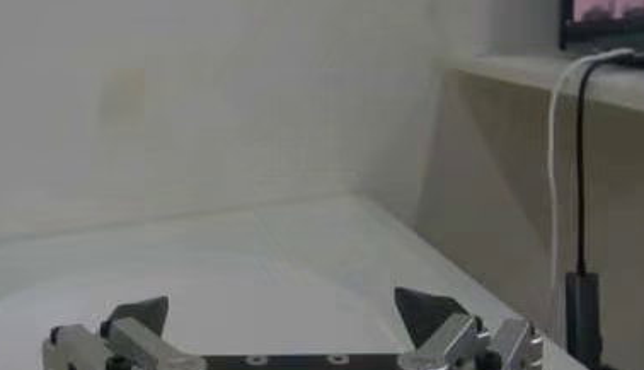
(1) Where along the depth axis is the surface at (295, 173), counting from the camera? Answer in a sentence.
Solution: It's roughly 67.6 centimetres from the lens.
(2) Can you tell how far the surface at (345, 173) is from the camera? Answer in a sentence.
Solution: I'd say 70.0 centimetres.
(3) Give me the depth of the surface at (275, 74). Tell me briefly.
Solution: Approximately 63.4 centimetres.
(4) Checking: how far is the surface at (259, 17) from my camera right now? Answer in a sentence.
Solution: It's 60.9 centimetres away.
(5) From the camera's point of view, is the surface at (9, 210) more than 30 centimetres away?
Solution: yes
